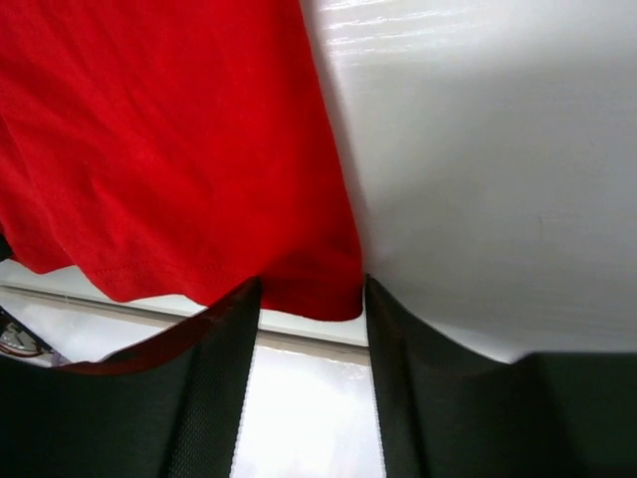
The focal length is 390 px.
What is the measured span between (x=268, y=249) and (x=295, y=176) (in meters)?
0.035

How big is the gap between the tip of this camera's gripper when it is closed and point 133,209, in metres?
0.077

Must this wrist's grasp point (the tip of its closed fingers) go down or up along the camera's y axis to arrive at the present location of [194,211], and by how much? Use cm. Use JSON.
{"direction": "up", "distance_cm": 2.9}

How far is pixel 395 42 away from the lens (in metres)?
0.090

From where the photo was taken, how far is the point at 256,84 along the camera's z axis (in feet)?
0.352

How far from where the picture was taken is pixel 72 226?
6.59 inches

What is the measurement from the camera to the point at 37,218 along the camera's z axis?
7.32 inches

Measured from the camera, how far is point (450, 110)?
0.315ft

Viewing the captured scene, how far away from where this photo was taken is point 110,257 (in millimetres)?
172

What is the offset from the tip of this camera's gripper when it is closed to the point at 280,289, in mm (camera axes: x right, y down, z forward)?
(-12, 2, 7)

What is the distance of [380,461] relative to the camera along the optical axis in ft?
0.837

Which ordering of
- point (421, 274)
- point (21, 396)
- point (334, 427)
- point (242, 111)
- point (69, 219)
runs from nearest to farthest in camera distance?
1. point (21, 396)
2. point (242, 111)
3. point (421, 274)
4. point (69, 219)
5. point (334, 427)

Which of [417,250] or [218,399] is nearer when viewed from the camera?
[218,399]

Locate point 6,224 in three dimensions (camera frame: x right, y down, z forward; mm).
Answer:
(-162, -6, 194)

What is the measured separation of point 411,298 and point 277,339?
0.081m

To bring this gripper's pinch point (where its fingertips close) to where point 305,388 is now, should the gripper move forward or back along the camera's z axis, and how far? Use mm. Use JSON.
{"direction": "forward", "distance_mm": 72}

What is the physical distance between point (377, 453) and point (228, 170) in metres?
0.210

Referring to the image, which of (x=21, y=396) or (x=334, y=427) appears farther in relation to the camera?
(x=334, y=427)

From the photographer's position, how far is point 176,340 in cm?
8.6

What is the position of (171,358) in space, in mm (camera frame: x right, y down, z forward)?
(-29, 23, 74)

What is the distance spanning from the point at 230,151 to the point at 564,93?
94mm

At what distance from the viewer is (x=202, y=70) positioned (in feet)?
0.365

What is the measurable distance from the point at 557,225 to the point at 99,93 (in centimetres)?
15.0

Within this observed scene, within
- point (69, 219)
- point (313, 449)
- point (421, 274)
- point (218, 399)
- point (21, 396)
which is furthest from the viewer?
point (313, 449)

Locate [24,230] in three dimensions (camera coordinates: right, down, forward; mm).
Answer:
(-153, -3, 194)

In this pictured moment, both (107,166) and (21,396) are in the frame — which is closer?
(21,396)

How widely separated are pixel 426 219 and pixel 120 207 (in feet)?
0.389
